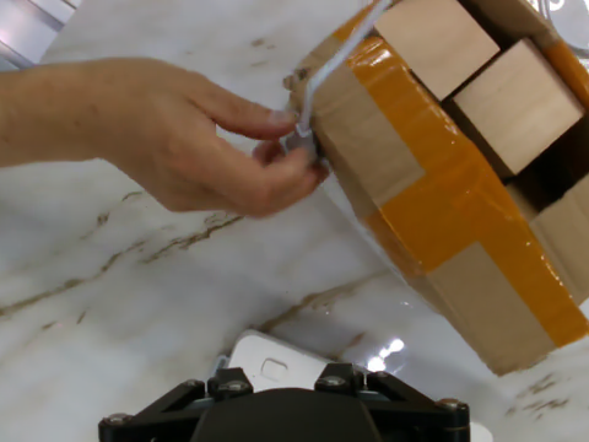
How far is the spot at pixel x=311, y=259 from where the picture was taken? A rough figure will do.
The spot at pixel x=311, y=259 sits about 44 centimetres away.

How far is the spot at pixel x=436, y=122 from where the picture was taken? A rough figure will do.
The spot at pixel x=436, y=122 sits about 31 centimetres away.

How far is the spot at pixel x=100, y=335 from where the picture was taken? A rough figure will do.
The spot at pixel x=100, y=335 sits about 43 centimetres away.

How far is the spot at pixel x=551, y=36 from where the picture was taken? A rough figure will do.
The spot at pixel x=551, y=36 sits about 33 centimetres away.

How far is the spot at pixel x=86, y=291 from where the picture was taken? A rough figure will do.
The spot at pixel x=86, y=291 sits about 43 centimetres away.

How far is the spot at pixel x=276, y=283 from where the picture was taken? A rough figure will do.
The spot at pixel x=276, y=283 sits about 44 centimetres away.

